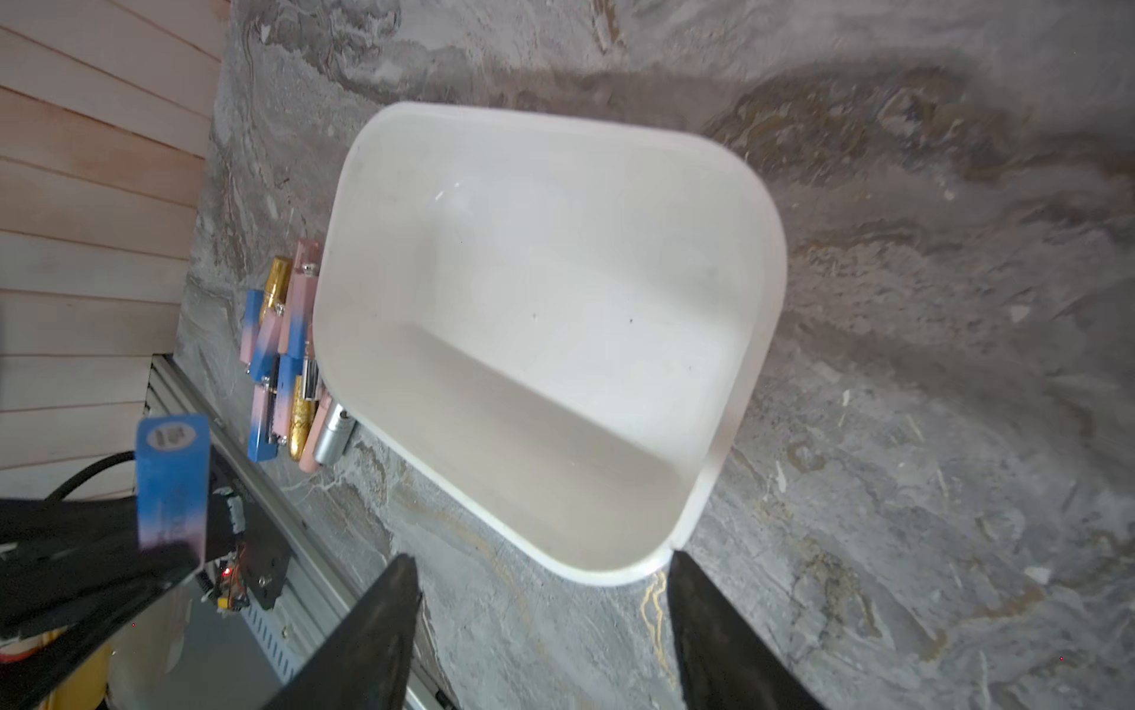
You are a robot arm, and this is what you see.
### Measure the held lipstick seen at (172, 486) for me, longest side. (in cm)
4.6

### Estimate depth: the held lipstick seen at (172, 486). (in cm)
14.4

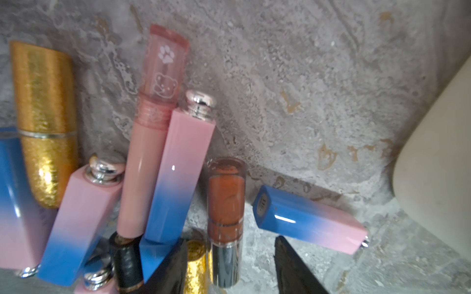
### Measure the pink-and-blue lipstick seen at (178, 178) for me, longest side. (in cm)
7.8

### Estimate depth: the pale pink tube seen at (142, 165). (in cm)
8.0

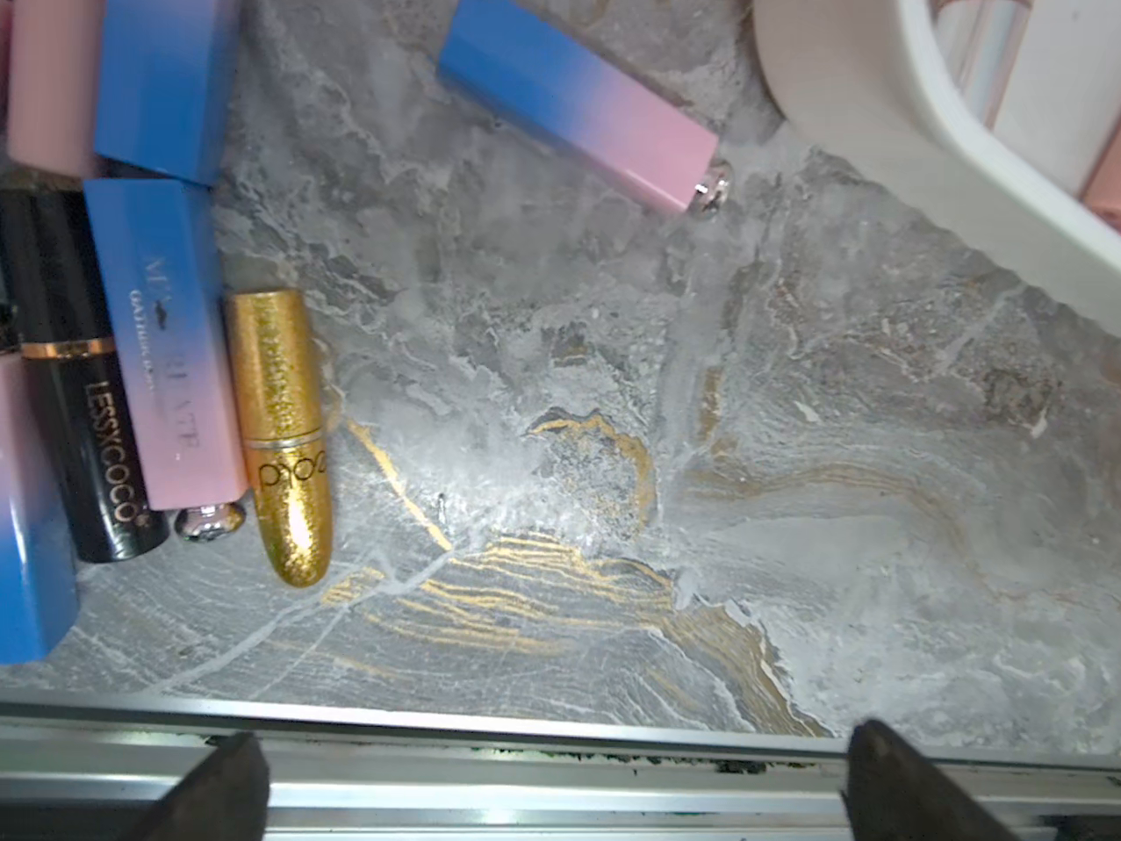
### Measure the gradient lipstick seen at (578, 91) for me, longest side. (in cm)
7.8

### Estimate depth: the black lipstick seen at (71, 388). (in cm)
12.9

